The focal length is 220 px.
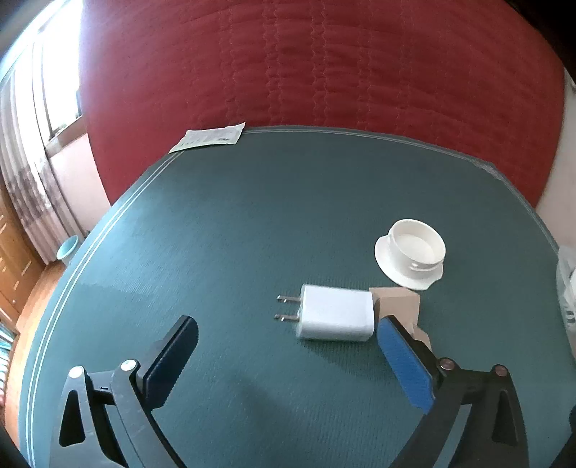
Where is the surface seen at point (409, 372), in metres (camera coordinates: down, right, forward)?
(0.049, 0.048, 0.070)

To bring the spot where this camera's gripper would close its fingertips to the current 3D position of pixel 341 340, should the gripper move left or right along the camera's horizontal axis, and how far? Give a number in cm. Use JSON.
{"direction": "right", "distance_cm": 3.3}

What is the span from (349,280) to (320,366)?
6.8 cm

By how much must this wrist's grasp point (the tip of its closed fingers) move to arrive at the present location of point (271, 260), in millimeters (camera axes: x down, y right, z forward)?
(-27, -14, 46)

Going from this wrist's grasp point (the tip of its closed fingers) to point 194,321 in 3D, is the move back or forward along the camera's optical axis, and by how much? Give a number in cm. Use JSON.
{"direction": "back", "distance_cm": 3.0}

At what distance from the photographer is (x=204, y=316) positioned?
5.63 inches

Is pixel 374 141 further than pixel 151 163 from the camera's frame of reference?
No

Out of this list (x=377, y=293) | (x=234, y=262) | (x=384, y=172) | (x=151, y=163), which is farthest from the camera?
(x=151, y=163)

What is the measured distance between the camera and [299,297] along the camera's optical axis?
0.502 ft

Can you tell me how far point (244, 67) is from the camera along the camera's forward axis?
356 millimetres

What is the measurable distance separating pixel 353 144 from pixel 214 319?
0.35 meters

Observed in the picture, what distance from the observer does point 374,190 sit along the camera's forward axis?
245mm

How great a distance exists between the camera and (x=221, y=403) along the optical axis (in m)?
0.10

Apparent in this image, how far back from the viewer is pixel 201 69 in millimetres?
351

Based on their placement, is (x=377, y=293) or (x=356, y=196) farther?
(x=356, y=196)

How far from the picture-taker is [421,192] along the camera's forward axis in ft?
0.80

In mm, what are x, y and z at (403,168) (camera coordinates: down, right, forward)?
(-125, 174, 289)

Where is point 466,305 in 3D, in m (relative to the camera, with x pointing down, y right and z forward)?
(0.045, 0.147, 0.136)

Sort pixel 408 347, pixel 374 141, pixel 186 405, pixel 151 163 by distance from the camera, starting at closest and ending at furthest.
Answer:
pixel 408 347
pixel 186 405
pixel 374 141
pixel 151 163

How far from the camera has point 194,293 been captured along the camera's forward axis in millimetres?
156

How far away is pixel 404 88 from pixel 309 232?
45.9 cm

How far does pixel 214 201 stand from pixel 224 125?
1.075ft

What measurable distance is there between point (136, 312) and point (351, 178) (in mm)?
274

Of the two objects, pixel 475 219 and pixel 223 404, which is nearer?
pixel 223 404

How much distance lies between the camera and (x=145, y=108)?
15.84 inches

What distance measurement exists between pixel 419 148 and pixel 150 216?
0.48 meters

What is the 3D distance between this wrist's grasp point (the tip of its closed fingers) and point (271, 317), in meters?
0.02
